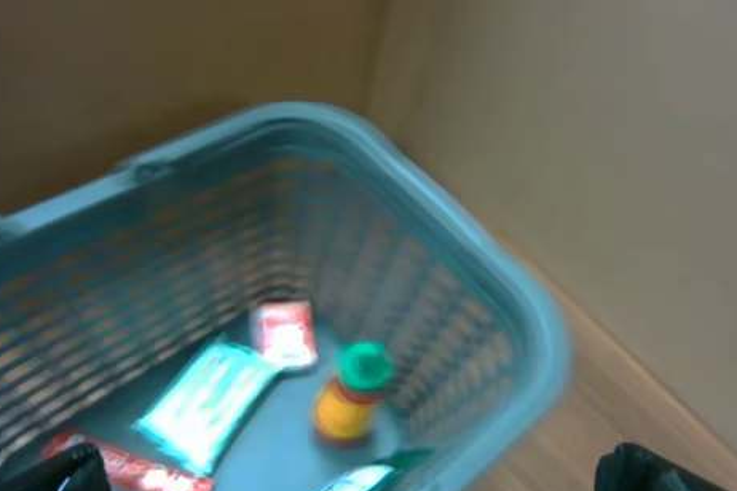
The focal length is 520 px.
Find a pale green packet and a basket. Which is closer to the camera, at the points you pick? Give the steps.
Pale green packet: pixel (190, 423), depth ≈ 48.9 cm
Basket: pixel (31, 321), depth ≈ 37.0 cm
Compare the depths: 37.0 < 48.9
Answer: basket
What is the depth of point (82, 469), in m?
0.088
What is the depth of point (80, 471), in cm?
8.7
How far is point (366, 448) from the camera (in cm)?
52.5
